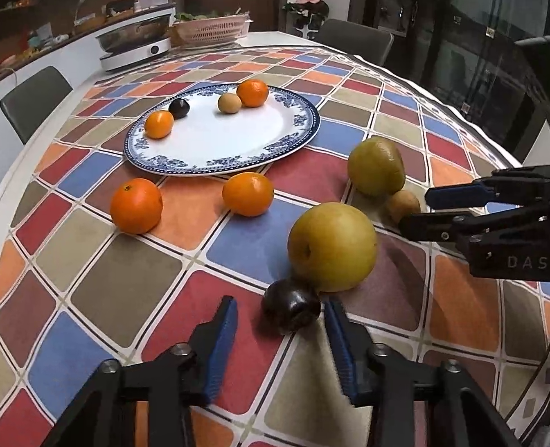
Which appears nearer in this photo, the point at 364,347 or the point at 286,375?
the point at 364,347

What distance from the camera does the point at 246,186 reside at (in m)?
0.162

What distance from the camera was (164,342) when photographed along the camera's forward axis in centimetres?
11.8

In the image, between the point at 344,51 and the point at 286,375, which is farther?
the point at 344,51

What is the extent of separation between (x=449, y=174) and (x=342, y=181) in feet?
0.461

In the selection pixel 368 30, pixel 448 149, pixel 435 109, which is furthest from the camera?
pixel 368 30

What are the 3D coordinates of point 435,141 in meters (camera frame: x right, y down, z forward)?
(0.214, -0.114, 0.277)

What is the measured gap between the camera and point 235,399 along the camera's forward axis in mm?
101

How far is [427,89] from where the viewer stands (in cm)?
116.5

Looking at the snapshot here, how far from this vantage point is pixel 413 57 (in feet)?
3.902

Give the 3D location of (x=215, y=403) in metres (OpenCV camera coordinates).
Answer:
(-0.030, 0.088, 0.099)

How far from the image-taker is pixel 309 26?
1636mm

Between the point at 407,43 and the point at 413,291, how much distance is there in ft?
5.877

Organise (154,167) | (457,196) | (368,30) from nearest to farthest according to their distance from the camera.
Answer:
1. (457,196)
2. (154,167)
3. (368,30)

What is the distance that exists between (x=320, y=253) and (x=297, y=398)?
0.074 m

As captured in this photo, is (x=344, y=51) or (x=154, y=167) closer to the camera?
(x=154, y=167)

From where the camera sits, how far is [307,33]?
1.693 m

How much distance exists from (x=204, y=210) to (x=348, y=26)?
0.914 metres

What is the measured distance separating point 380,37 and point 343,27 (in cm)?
18.8

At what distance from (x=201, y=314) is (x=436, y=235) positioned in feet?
0.474

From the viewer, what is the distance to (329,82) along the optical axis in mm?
389

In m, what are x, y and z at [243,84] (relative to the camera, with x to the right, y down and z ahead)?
(-0.040, -0.172, 0.276)

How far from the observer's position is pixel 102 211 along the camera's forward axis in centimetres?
18.1
